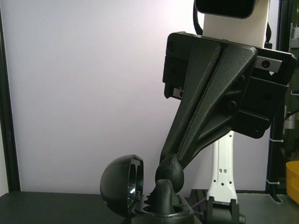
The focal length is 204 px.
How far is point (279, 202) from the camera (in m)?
0.693
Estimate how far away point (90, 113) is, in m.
0.759
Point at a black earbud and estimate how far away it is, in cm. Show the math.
Position in the image: (170, 174)
Edge pixels: (159, 164), (184, 177)
Size in the image = √((184 - 159)² + (177 - 164)²) = 28 px
Real size ≈ 1.6 cm
Depth = focal length · real size / size in the image = 204 · 1.6 / 28 = 11.7 cm
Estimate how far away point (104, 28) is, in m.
0.713
